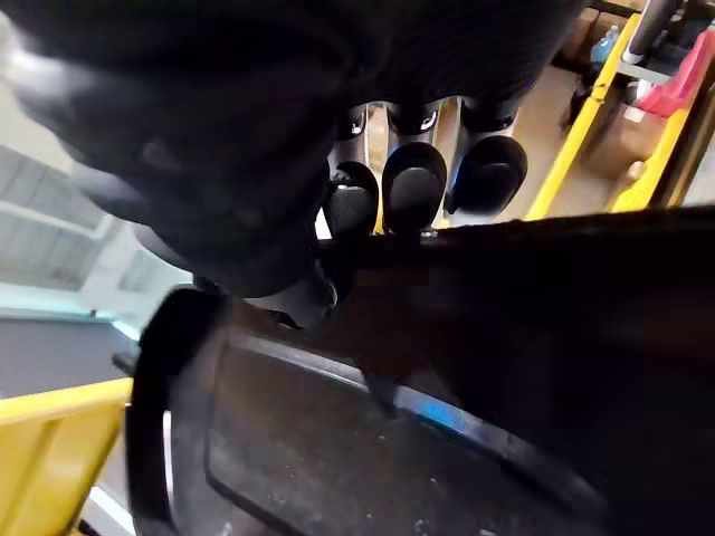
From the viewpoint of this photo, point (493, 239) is 3.5 inches away.
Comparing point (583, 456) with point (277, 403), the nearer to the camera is point (583, 456).
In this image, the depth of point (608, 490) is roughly 3.1 inches.
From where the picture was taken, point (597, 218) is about 3.1 inches away.
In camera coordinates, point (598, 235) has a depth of 3.1 inches.
